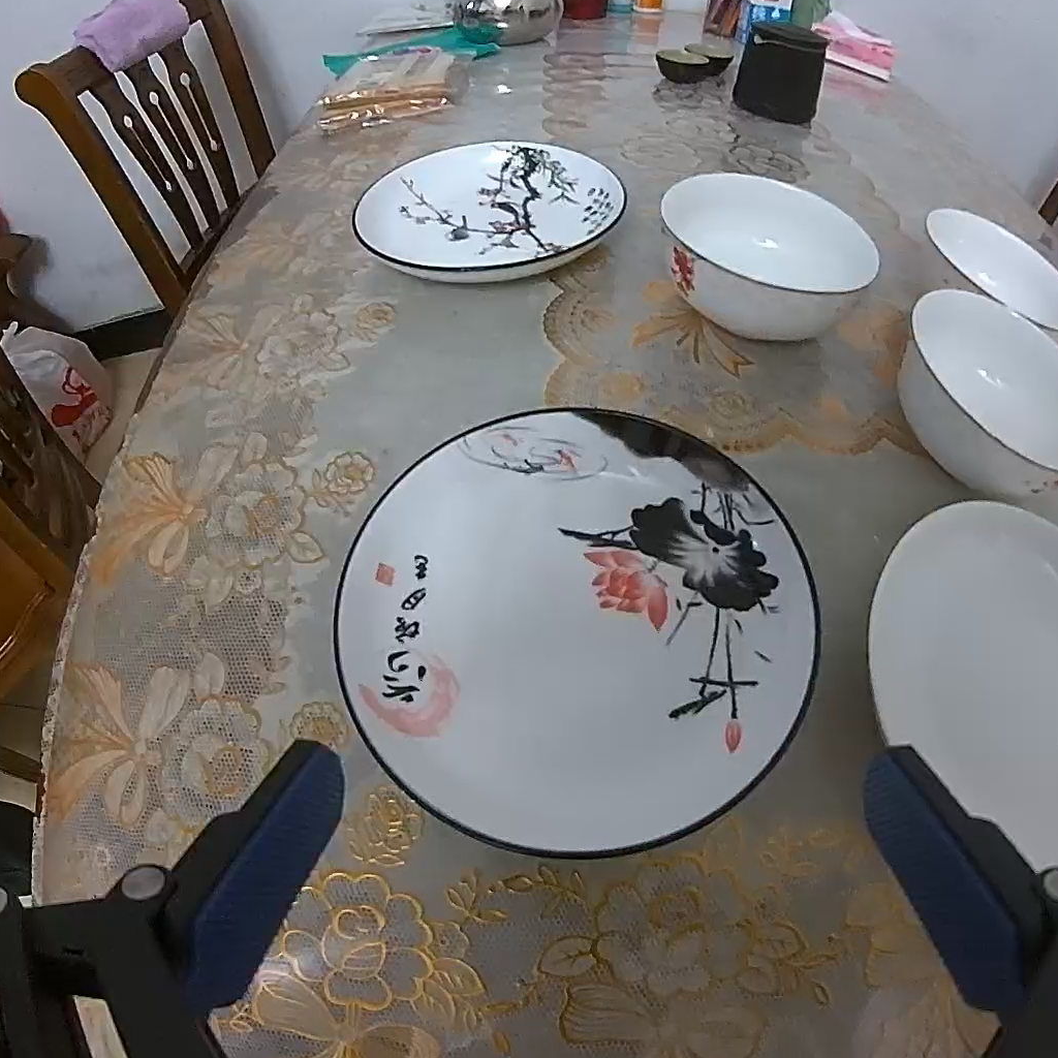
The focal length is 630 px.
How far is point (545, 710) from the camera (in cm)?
23.2
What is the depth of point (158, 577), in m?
0.254
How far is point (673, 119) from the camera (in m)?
0.503
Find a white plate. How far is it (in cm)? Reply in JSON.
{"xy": [542, 594], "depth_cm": 25.3}
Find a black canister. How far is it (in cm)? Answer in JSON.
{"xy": [778, 82], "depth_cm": 48.8}
